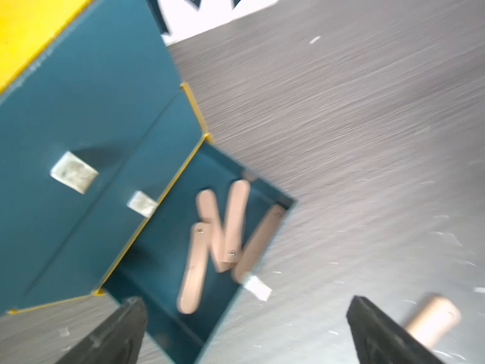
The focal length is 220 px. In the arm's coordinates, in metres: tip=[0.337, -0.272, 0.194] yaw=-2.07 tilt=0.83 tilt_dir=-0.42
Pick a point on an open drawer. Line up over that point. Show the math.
Open drawer: at (158, 270)
Where the gripper would land: (255, 288)
Offset right in the picture ≈ -0.123 m
Offset up in the picture ≈ 0.019 m
Picture right, in the arm's axes = (cos(yaw), sin(yaw)) = (cos(-2.07), sin(-2.07)) = (-0.479, -0.878)
Picture up, in the arm's axes = (-sin(yaw), cos(yaw)) = (0.878, -0.479)
Move = offset right × picture right + offset up × picture up = -0.123 × (-0.479, -0.878) + 0.019 × (0.878, -0.479) = (0.076, 0.099) m
Target = tip + move = (0.337, -0.272) + (0.076, 0.099) = (0.413, -0.173) m
Length of the move = √(0.076² + 0.099²) = 0.125 m
Lined up before the move (within 0.02 m)? 0.125 ≥ 0.02, so no
